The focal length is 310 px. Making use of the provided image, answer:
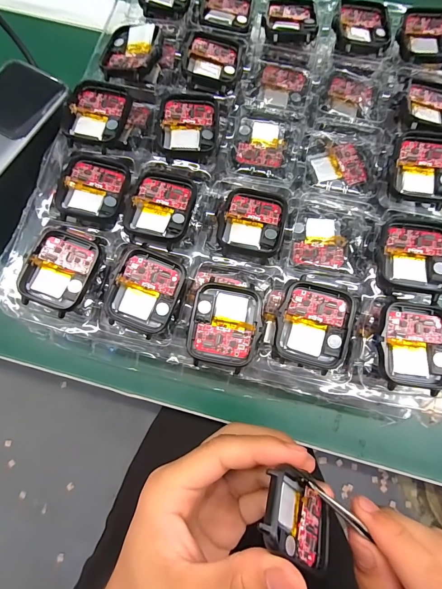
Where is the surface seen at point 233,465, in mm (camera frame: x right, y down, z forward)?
(6, 89, 163)

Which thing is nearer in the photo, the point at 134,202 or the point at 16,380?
the point at 134,202

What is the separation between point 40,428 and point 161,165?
0.90m

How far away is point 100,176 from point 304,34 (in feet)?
0.56

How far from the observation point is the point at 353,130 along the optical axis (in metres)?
0.21

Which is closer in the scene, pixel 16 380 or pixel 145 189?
pixel 145 189

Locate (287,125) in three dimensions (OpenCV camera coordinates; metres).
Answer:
(0.045, -0.114, 0.212)

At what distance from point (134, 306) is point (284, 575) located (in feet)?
0.46

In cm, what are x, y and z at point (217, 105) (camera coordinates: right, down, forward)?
(-0.2, -11.9, 19.8)

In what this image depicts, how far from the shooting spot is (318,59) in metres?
0.22

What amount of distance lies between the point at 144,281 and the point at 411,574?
187mm

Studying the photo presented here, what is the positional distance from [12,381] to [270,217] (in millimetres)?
953

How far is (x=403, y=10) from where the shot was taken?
0.22m

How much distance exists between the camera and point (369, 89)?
0.731 ft

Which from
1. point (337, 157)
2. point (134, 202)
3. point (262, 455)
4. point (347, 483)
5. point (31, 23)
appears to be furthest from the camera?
point (347, 483)

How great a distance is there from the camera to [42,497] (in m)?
0.79

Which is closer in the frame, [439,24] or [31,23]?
[439,24]

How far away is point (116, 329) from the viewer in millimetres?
181

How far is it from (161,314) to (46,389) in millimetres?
856

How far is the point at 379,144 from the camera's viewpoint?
20.4 cm

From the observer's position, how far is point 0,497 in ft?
2.60

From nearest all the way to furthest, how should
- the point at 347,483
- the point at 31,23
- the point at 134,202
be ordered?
the point at 134,202
the point at 31,23
the point at 347,483

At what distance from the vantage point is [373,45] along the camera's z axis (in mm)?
218
